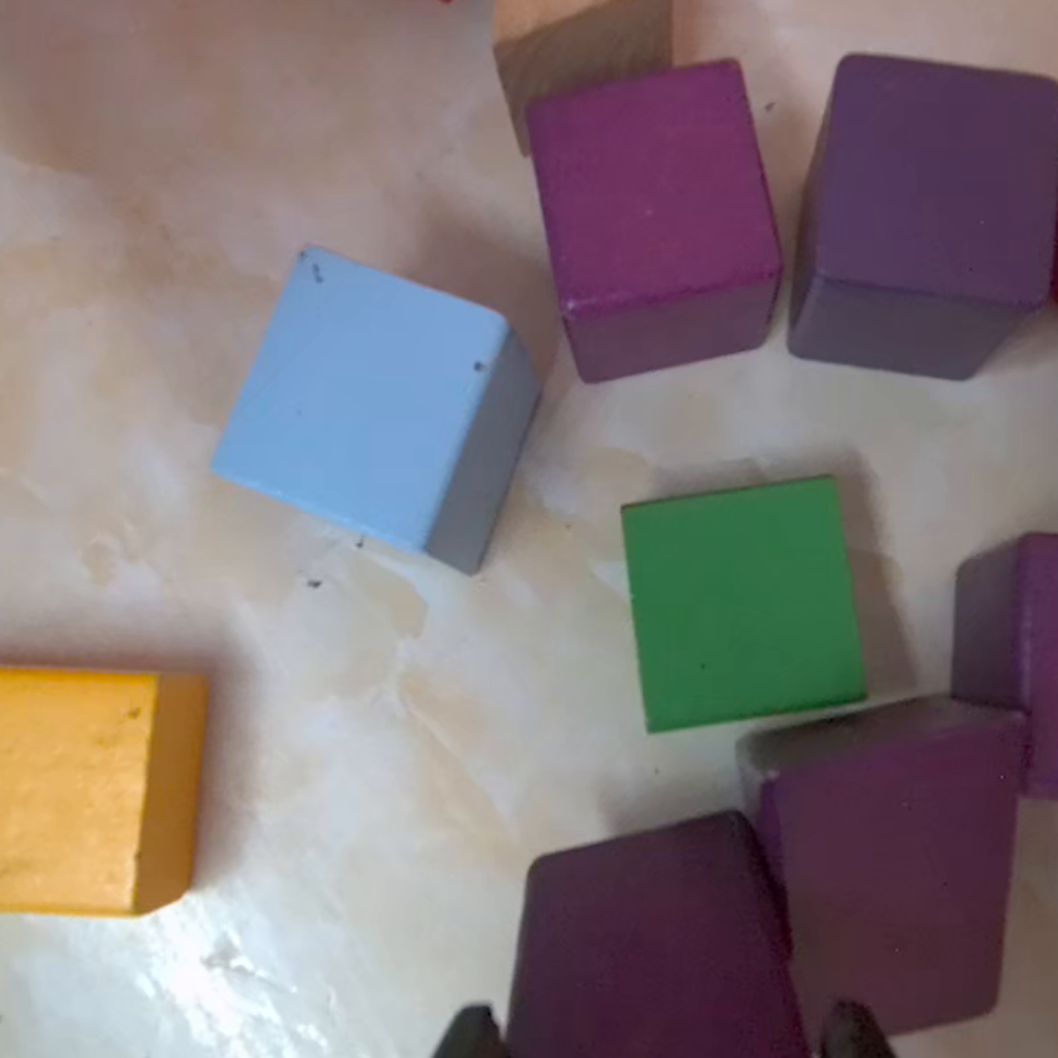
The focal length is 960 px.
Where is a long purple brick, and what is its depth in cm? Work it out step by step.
Position in the image: (894, 787)
Endpoints: (779, 894), (1015, 843)
Size in pixels = √((1015 − 779)² + (894 − 843)²) = 241 px
Real size ≈ 2.8 cm
Distance from the camera = focal length × real size ÷ size in pixels = 960 × 2.8 ÷ 241 = 11.2 cm
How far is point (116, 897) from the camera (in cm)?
12.4
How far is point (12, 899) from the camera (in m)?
0.125
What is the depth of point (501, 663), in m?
0.143
